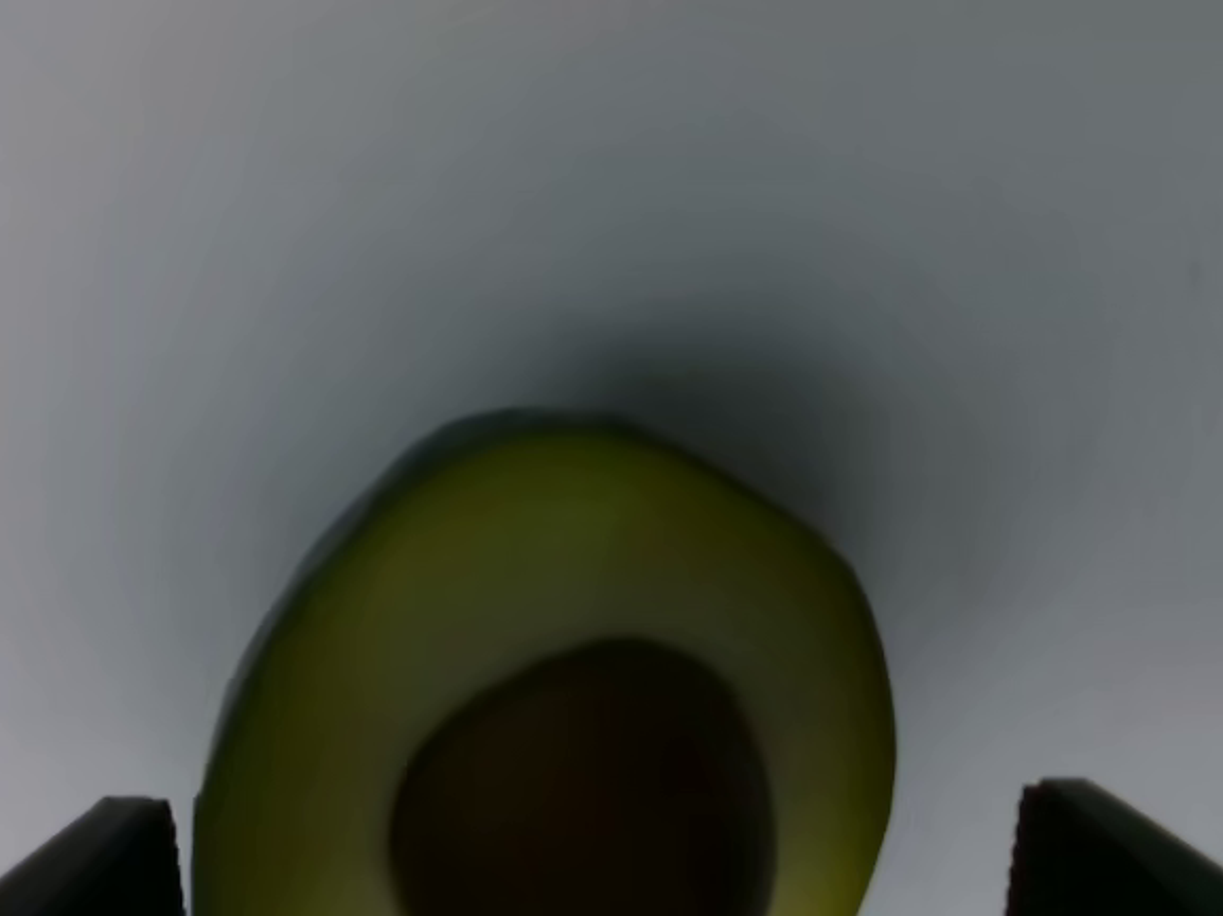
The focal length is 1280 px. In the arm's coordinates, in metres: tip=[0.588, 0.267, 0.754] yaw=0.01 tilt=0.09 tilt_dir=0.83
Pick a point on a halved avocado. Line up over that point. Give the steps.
Halved avocado: at (552, 743)
Going straight down, the gripper lands at: (598, 830)
Offset right in the image ≈ -0.005 m
Offset up in the image ≈ 0.018 m
Image right, in the arm's axes = (cos(yaw), sin(yaw)) = (cos(0.01), sin(0.01)) = (1.000, 0.010)
Image up, in the arm's axes = (-sin(yaw), cos(yaw)) = (-0.010, 1.000)
Move = offset right × image right + offset up × image up = -0.005 × (1.000, 0.010) + 0.018 × (-0.010, 1.000) = (-0.005, 0.018) m
Target = tip + move = (0.588, 0.267) + (-0.005, 0.018) = (0.583, 0.285) m
Distance to move = √((-0.005)² + 0.018²) = 0.019 m
Lined up before moving (within 0.02 m)? 0.019 < 0.02, so yes
